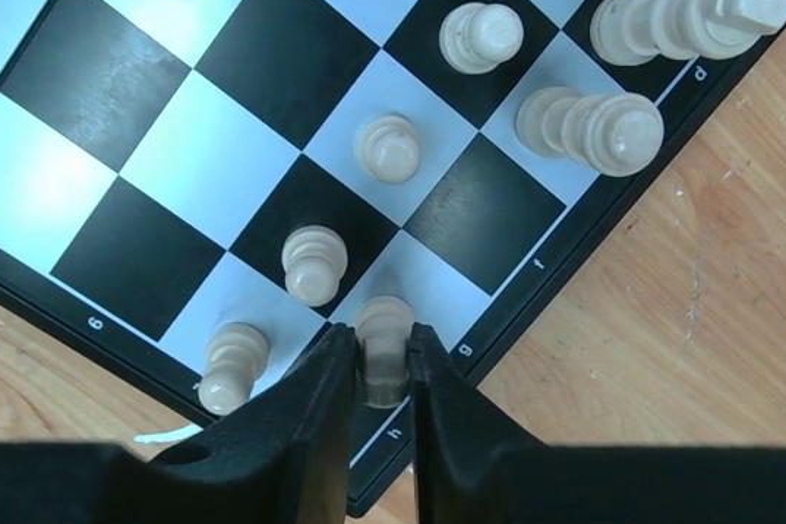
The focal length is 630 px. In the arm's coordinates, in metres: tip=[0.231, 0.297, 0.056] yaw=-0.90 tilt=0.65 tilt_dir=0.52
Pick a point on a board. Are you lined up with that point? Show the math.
Board: at (97, 81)
Going straight down, the gripper lands at: (383, 342)
Offset right in the image ≈ -0.065 m
Offset up in the image ≈ 0.060 m
Image right, in the arm's axes = (cos(yaw), sin(yaw)) = (cos(-0.90), sin(-0.90)) = (0.622, -0.783)
Image up, in the arm's axes = (-sin(yaw), cos(yaw)) = (0.783, 0.622)
Move = offset right × image right + offset up × image up = -0.065 × (0.622, -0.783) + 0.060 × (0.783, 0.622) = (0.007, 0.088) m
Goal = tip + move = (0.231, 0.297) + (0.007, 0.088) = (0.238, 0.385) m
Length of the move = √(0.007² + 0.088²) = 0.088 m
Lined up (within 0.02 m)? 0.088 ≥ 0.02, so no
